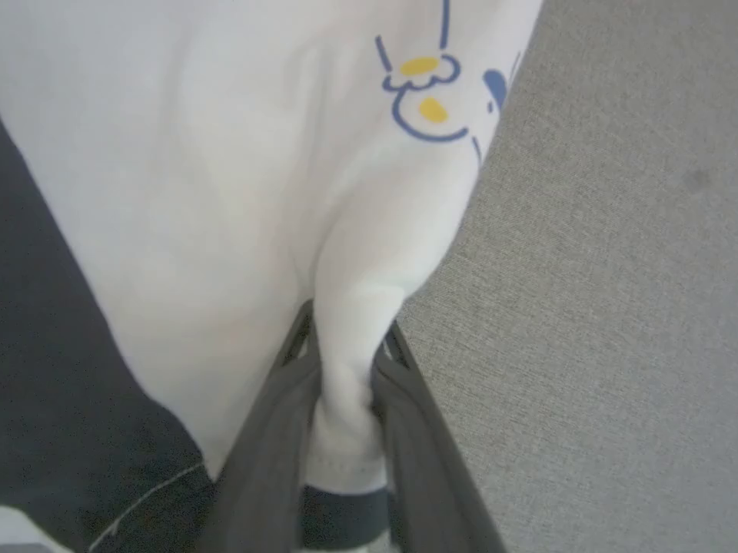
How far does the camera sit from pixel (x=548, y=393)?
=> 15.8 cm
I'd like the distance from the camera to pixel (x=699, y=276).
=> 19.5 cm
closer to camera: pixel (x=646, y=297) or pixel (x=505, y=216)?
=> Pixel (x=505, y=216)
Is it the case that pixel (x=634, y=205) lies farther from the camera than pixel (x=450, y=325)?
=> Yes
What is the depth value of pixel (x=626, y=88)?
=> 17.9 cm
